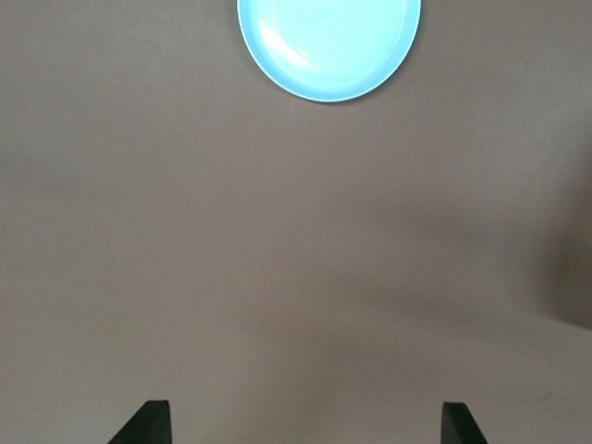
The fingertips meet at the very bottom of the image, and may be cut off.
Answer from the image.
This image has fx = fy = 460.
**Question:** Shift the hand to face the blue plate at x=326, y=29: how much over and up or down? No need to be exact.
**Answer:** right by 1 mm; up by 270 mm

**Question:** The blue plate at x=326, y=29: still ahead of the fingertips after they advance 100 mm in the direction they face?
**Answer:** yes

